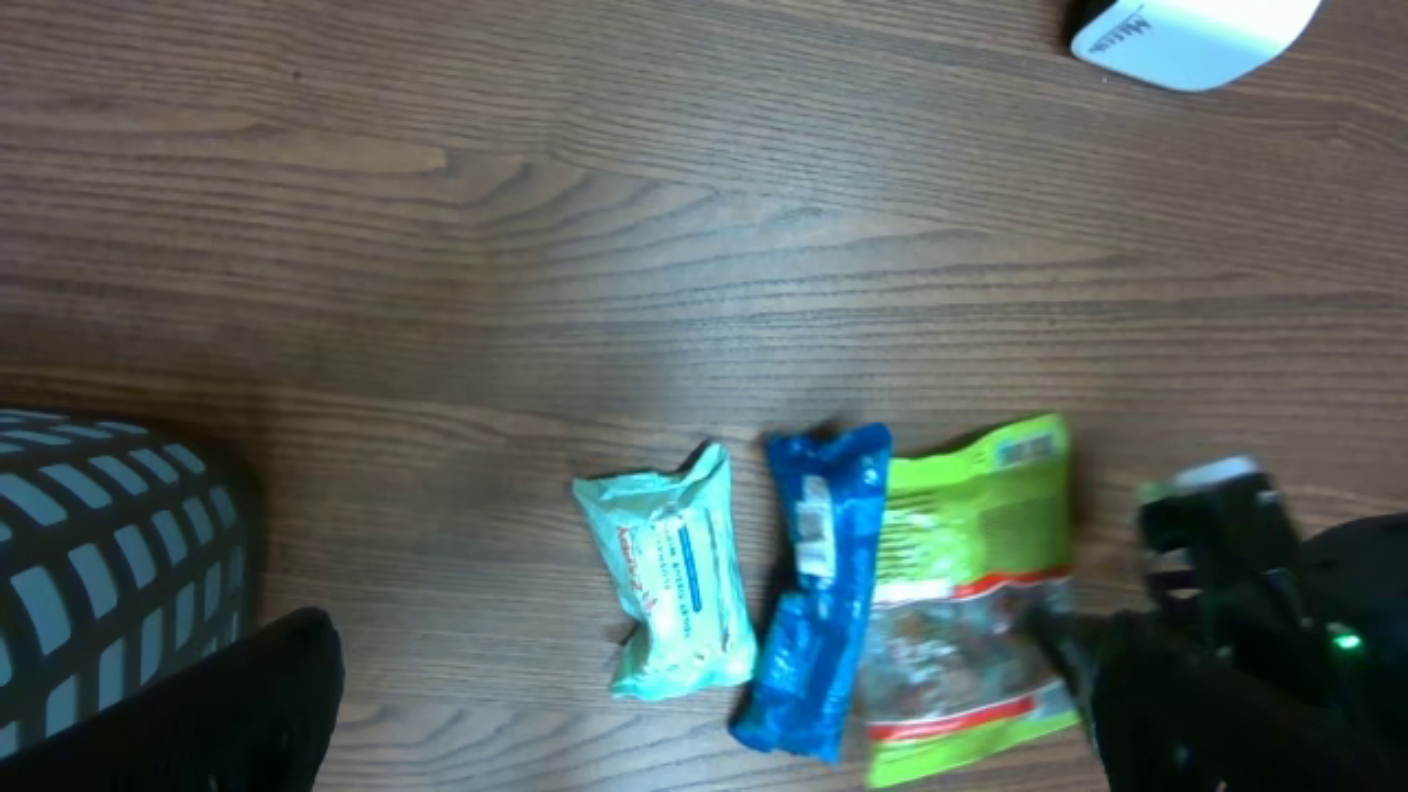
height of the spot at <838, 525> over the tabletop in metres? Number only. 0.049
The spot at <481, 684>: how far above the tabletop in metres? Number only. 0.000
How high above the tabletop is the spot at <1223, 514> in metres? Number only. 0.114
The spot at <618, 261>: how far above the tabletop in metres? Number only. 0.000
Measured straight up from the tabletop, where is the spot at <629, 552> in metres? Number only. 0.038
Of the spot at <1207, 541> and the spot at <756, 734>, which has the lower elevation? spot at <756, 734>
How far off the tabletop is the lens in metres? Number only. 0.366
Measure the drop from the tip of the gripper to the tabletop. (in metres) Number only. 0.277
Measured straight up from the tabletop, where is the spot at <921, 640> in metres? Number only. 0.024
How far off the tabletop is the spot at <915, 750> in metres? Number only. 0.027
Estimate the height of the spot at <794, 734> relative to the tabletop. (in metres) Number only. 0.037
